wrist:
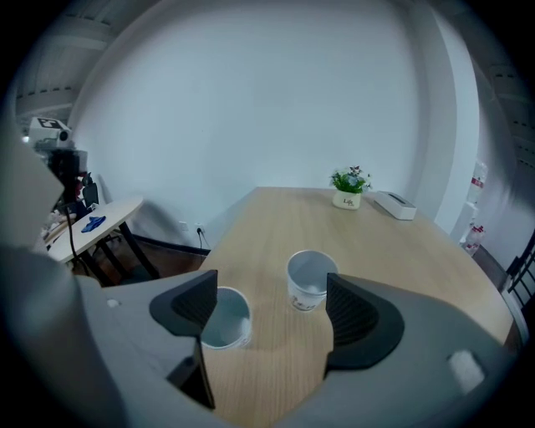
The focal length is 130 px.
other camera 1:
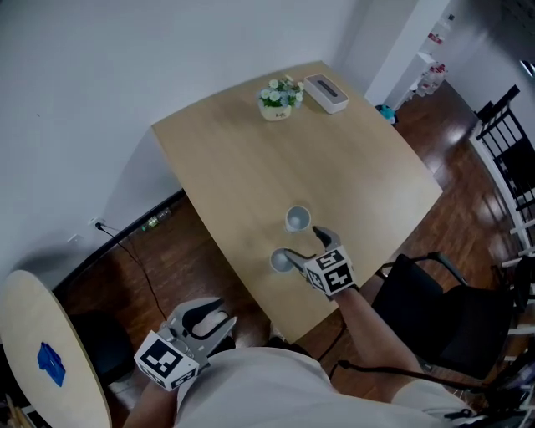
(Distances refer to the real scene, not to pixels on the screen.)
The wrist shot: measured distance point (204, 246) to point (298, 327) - 47 inches
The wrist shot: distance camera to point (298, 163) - 27 inches
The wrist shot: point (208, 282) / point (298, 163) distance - 29 inches
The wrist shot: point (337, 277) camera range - 3 inches
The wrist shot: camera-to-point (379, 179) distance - 25 inches
